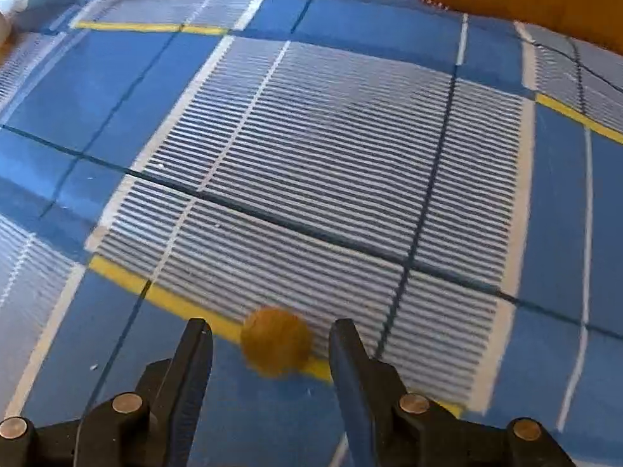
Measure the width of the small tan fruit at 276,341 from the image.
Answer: 26 mm
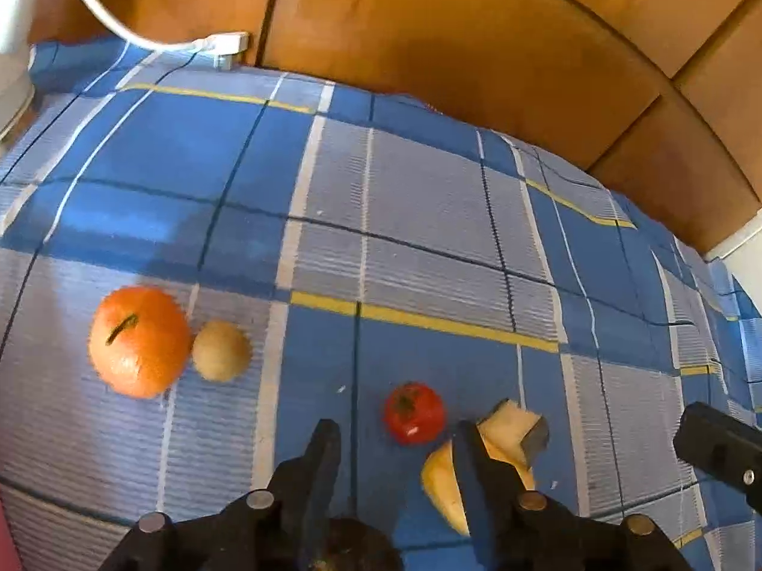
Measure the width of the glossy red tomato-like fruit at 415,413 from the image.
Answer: 26 mm
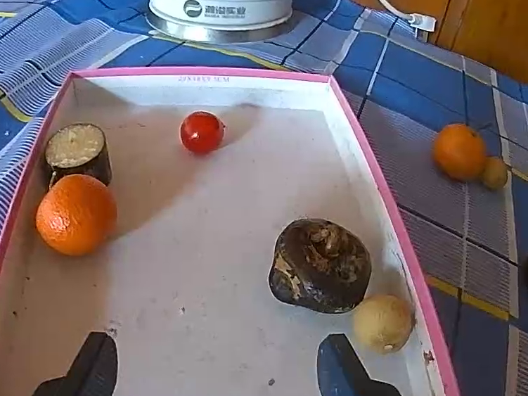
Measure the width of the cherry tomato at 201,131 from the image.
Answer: 27 mm
